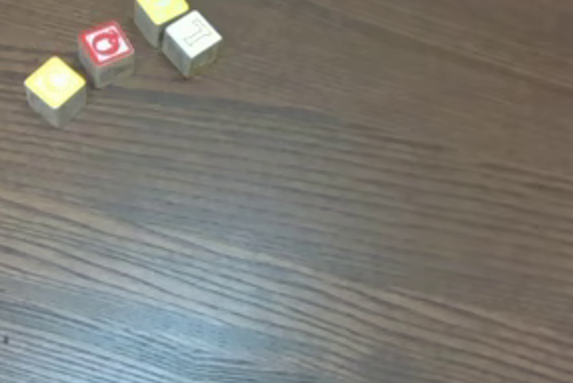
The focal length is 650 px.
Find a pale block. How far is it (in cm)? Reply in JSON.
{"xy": [193, 41], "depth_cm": 45.9}
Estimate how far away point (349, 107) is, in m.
0.49
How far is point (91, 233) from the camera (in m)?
0.43
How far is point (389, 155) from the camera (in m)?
0.48
